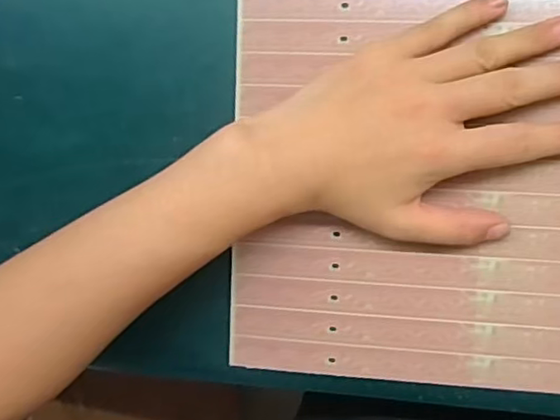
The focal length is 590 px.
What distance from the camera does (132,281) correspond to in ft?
0.964

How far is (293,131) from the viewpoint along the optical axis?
0.283m

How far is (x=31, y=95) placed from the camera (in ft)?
1.213

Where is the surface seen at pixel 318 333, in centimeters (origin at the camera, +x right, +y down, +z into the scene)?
(2.2, 6.7, 32.5)

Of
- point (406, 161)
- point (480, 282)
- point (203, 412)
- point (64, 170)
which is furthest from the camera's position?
point (203, 412)

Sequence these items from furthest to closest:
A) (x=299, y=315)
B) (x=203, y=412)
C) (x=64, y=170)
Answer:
(x=203, y=412)
(x=64, y=170)
(x=299, y=315)

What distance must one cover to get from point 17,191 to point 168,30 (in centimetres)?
12.9

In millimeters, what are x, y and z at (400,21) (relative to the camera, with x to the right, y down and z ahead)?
(64, -98, 302)

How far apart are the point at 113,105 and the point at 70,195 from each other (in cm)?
5.8

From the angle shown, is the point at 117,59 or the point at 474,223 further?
the point at 117,59

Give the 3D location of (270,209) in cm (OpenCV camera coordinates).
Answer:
(-0.3, -0.1, 29.2)

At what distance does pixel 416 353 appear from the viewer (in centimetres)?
30.9

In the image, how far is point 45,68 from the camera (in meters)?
0.367

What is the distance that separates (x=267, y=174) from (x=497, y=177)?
0.117 meters

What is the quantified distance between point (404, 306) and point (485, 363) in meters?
0.052

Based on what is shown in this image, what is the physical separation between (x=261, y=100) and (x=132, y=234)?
9.7 cm

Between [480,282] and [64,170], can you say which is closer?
[480,282]

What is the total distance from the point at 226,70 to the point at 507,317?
200 millimetres

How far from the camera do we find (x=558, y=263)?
28.5 cm

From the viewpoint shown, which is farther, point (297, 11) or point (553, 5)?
point (297, 11)

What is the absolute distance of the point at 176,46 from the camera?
0.343 m

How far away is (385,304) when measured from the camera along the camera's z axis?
314mm

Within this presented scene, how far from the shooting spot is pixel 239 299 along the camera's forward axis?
34.0cm
